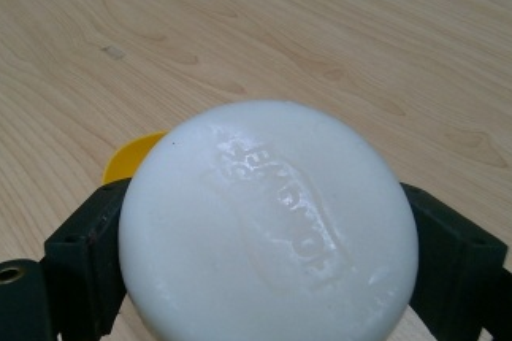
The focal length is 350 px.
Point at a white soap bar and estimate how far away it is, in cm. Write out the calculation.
Position in the image: (268, 232)
Edge pixels: (119, 239), (416, 239)
Span in the image = 416 - 119 = 297 px
Physical span ≈ 6.3 cm
Depth = focal length × physical span / span in the image = 350 × 6.3 / 297 = 7.4 cm
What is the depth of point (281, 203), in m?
0.071
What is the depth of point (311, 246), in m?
0.068
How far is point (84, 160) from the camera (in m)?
0.228
